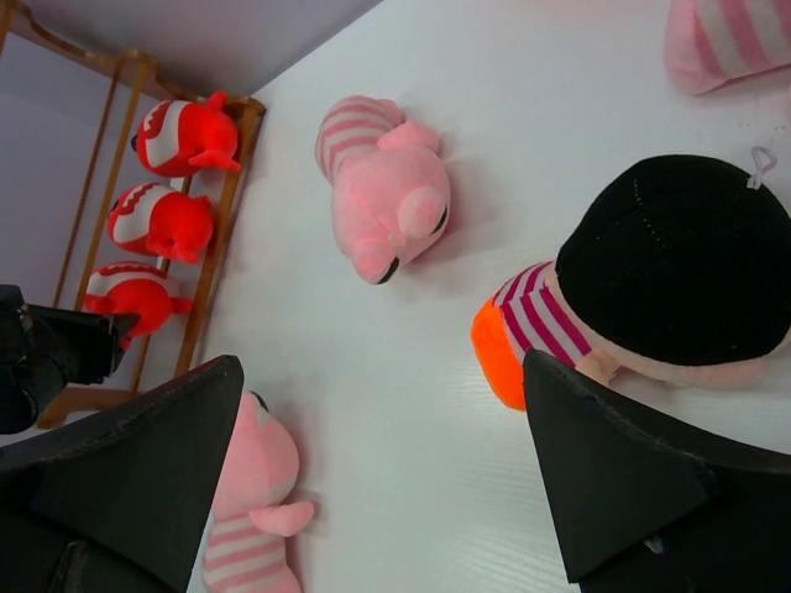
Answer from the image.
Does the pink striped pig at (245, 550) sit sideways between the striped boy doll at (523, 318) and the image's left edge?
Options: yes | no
yes
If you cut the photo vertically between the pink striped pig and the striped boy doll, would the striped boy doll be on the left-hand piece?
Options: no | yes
no
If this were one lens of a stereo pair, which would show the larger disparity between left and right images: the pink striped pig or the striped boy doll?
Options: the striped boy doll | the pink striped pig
the striped boy doll
